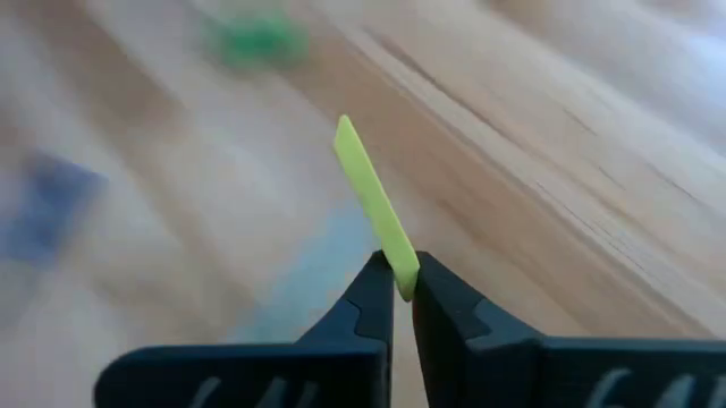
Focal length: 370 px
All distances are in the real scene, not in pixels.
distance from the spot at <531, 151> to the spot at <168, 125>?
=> Roughly 17.7 centimeters.
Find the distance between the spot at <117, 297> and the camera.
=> Depth: 16.4 centimeters.
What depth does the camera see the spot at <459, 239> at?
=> It's 14.9 centimeters away.
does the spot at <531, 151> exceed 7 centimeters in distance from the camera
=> Yes.
